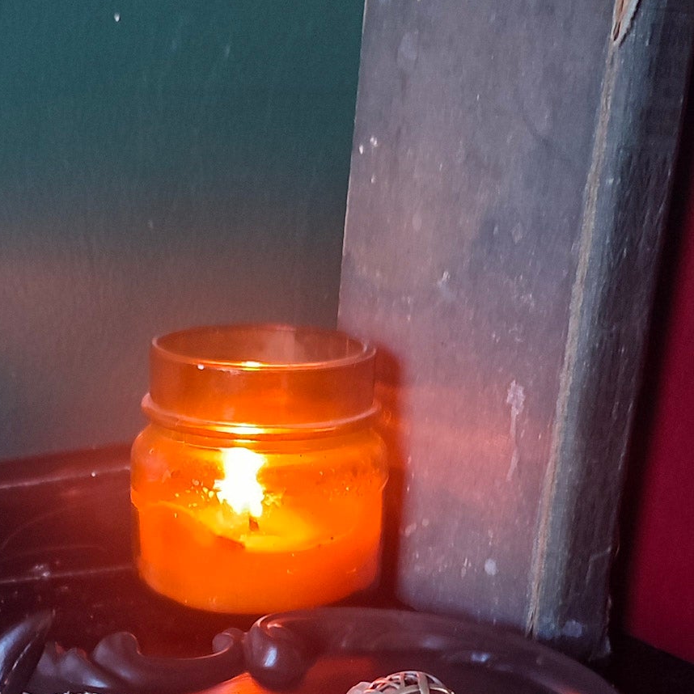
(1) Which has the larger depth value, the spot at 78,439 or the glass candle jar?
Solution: The spot at 78,439.
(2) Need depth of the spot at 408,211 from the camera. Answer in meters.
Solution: Approx. 0.528 m.
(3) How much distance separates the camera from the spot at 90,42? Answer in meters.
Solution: Approx. 0.579 m.
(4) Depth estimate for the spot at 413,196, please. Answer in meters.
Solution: Approx. 0.525 m.
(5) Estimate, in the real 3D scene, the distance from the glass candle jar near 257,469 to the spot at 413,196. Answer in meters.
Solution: Approx. 0.094 m.
